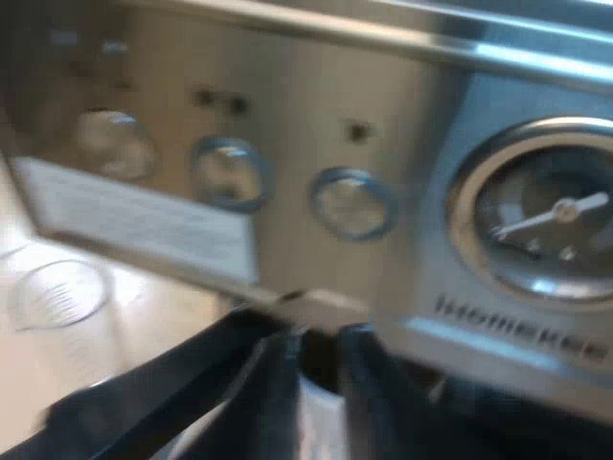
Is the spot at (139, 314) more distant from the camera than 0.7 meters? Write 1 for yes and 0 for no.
0

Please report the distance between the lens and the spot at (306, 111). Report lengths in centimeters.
Somewhere near 11.9 centimeters.

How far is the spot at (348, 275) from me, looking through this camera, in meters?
Roughly 0.147 meters from the viewpoint.

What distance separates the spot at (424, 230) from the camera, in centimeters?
About 12.9 centimeters from the camera.

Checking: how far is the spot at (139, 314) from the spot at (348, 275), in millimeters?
It's about 224 millimeters.

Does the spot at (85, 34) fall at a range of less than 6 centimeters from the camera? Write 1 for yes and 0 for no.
0

